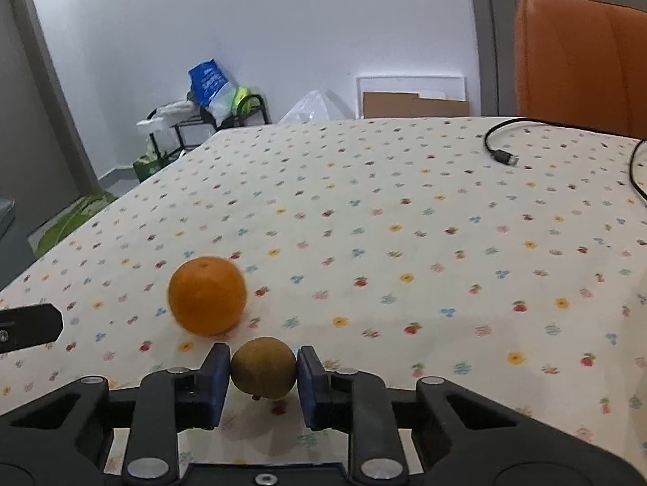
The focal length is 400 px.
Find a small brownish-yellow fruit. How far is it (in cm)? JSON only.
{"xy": [265, 362], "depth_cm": 12.6}
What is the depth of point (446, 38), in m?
1.263
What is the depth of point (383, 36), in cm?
137.9
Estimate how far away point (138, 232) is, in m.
0.332
